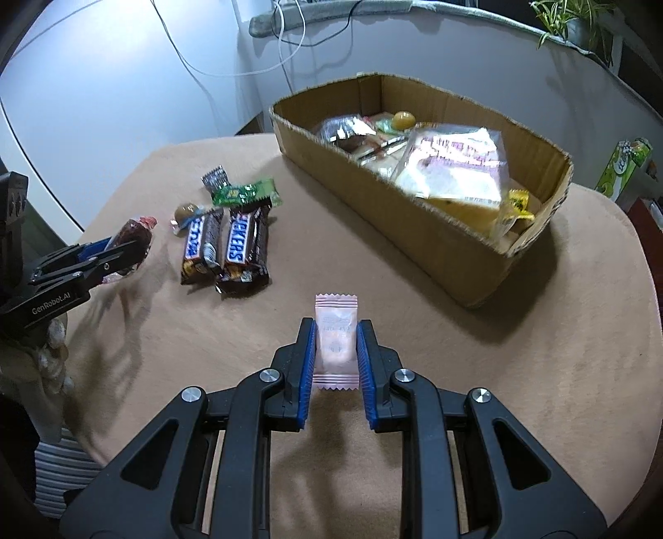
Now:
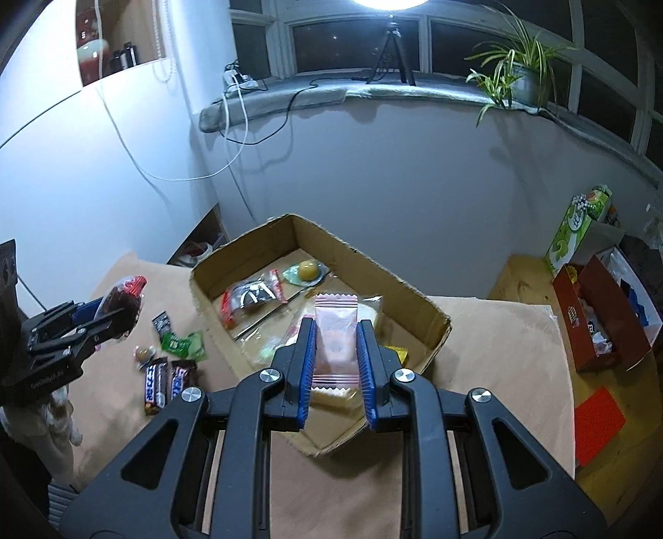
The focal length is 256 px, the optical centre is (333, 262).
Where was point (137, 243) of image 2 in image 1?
[176, 137]
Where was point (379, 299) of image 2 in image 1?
[497, 133]
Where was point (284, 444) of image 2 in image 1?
[408, 298]
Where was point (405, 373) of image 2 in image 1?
on the gripper
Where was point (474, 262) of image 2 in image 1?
hidden
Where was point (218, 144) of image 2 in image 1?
[268, 49]
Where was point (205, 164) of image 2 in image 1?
[252, 71]
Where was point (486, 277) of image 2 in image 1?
hidden
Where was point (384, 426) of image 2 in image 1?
on the gripper
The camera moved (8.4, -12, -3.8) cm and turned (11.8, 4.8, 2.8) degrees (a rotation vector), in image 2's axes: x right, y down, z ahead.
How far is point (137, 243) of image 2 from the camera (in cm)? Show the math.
In image 1: (176, 137)
Lens distortion: too large to triangulate
Depth by eye ≈ 49.0 cm
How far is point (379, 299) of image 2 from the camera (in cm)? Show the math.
In image 1: (497, 133)
Lens distortion: too large to triangulate
Depth by eye ≈ 24.4 cm
